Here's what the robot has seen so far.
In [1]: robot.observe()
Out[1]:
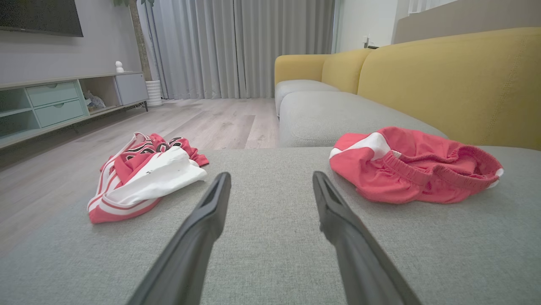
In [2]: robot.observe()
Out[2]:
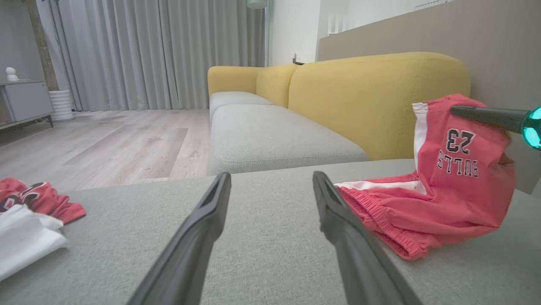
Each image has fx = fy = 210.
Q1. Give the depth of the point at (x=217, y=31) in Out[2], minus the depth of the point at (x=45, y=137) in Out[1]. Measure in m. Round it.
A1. 1.4 m.

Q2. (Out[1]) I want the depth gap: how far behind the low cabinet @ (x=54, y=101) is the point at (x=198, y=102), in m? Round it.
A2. 1.8 m.

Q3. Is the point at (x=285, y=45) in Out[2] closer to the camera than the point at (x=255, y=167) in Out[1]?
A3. No.

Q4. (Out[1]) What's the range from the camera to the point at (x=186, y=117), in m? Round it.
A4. 2.4 m.

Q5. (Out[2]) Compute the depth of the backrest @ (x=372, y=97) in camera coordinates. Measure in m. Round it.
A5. 0.8 m.

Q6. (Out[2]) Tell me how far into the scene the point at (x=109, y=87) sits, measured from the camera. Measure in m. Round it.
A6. 3.1 m.

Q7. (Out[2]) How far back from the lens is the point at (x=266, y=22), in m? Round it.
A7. 3.3 m.

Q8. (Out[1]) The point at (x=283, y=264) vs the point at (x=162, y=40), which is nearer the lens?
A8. The point at (x=283, y=264).

